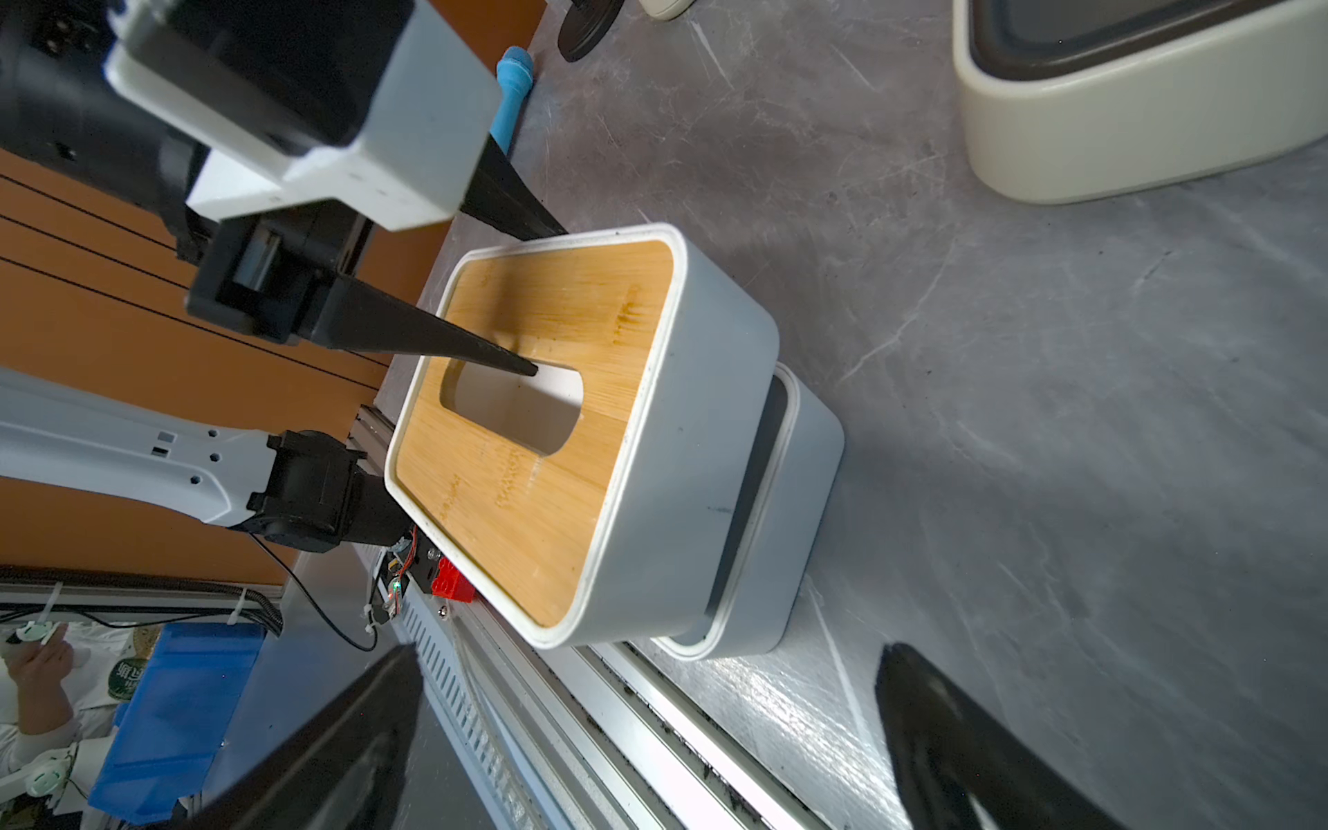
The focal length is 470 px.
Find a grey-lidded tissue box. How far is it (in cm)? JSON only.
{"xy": [783, 517], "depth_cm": 20.2}
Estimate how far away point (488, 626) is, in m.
0.370
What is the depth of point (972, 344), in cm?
21.3
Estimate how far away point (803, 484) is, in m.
0.209
